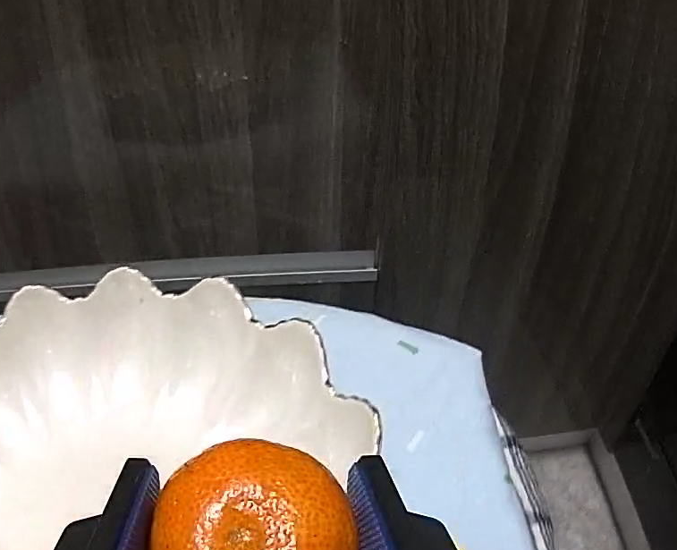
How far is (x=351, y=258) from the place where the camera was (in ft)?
1.822

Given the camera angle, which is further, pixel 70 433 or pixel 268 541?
pixel 70 433

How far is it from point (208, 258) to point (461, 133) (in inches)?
10.61

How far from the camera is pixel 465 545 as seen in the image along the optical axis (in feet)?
0.831

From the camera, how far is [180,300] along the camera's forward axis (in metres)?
0.316

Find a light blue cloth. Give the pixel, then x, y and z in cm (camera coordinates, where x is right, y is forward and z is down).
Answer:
(424,427), at (5.2, 31.2, 8.8)

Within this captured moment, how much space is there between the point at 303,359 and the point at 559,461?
0.756m

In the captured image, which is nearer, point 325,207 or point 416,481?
point 416,481

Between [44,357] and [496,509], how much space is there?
279mm

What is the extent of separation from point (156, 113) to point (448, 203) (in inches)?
11.09

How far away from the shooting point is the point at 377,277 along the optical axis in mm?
573

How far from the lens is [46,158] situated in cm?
44.4

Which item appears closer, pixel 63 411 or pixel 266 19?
pixel 63 411

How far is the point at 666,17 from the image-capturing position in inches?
16.56

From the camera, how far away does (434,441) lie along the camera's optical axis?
0.304 metres

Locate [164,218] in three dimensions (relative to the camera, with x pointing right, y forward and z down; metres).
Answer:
(-0.162, 0.500, -0.055)

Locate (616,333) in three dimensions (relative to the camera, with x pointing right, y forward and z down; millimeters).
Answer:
(376, 672, 68)

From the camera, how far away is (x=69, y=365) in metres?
0.306
